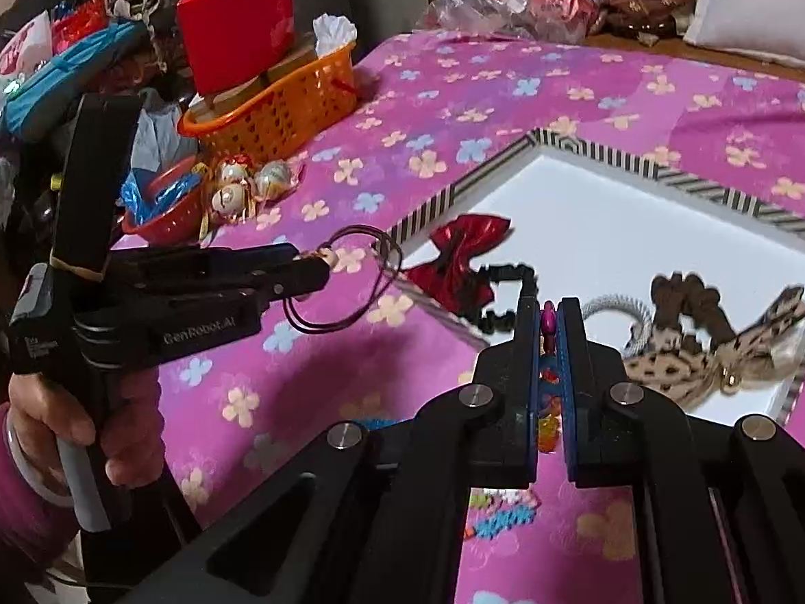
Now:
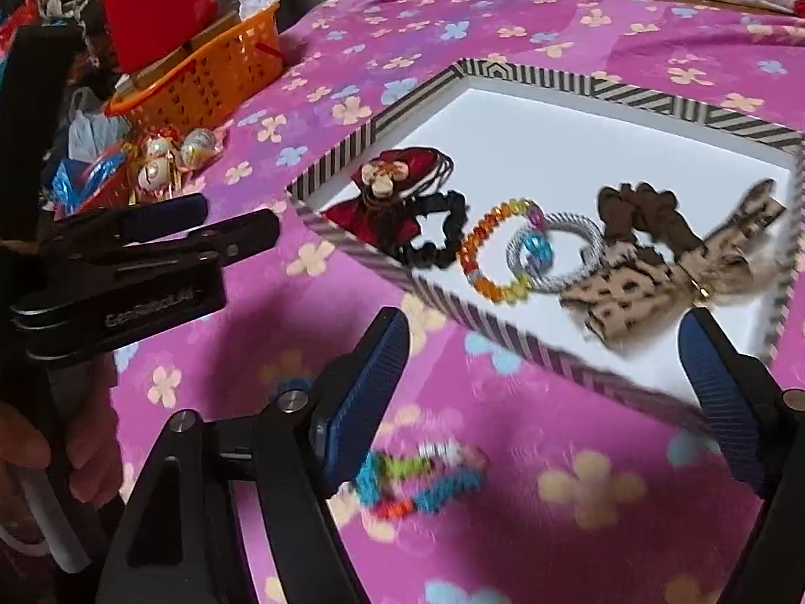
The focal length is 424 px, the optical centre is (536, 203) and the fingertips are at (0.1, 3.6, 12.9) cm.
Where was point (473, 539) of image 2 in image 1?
[519, 562]
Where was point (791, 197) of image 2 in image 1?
out of view
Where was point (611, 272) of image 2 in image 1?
[657, 356]
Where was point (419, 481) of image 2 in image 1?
[479, 513]
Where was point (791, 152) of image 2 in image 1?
out of view
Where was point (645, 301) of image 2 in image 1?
[682, 384]
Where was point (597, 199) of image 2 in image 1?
[651, 286]
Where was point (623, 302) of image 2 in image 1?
[664, 384]
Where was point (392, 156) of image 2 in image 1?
[468, 221]
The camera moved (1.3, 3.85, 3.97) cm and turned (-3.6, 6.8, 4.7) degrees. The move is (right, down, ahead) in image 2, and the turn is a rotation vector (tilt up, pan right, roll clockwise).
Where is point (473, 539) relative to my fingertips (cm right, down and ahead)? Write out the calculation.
In image 1: (519, 562)
Lens distortion: too large to triangulate
Depth by eye: about 14.3 cm
Right of the camera: about -2.8 cm
Down from the camera: about 14.9 cm
Offset = (right, down, depth) - fingertips = (-2.8, 14.9, 14.3) - (0.1, 3.6, 12.9) = (-2.9, 11.3, 1.4) cm
Between the fingers? no
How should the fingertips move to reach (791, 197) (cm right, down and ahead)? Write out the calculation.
In image 1: out of view, so can't triangulate
Depth by eye: about 26.2 cm
Right of the camera: about 18.1 cm
Down from the camera: about -0.5 cm
Offset = (right, down, depth) - fingertips = (18.1, -0.5, 26.2) - (0.1, 3.6, 12.9) = (18.0, -4.1, 13.3) cm
Between the fingers? no
